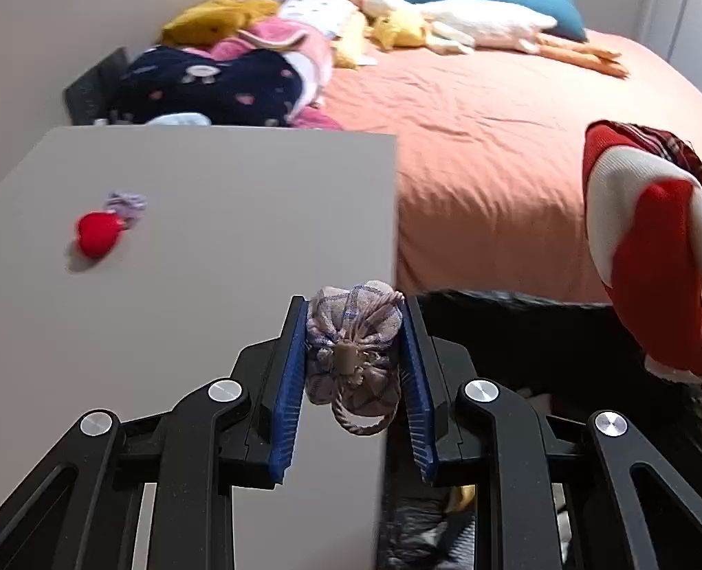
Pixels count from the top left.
Quick one: depth of the spot at pixel (56,345)? Answer in cm. Roughly is fine. Tell me briefly.
=> About 27 cm from the camera.
Can you tell me whether the spot at pixel (468,244) or the spot at pixel (74,19) is closer to the camera? Answer in a sentence.
=> The spot at pixel (74,19) is the nearer one.
Compare the depth of the spot at pixel (526,412) and the spot at pixel (176,86); which is closer to the camera? Answer in a sentence.
=> The spot at pixel (526,412) sits closer.
Depth estimate for the spot at pixel (166,194), please. Answer in cm. Roughly is fine. Tell me briefly.
=> Depth: 38 cm.
Straight-line distance, the spot at pixel (56,345) to the spot at pixel (166,194)? Answer in cm. Roughly is fine. Tell me briefly.
=> Estimated: 19 cm.
Could you estimate how far the spot at pixel (567,314) is from the camera? Answer in cm. Roughly is fine. Tell me briefly.
=> 40 cm from the camera.
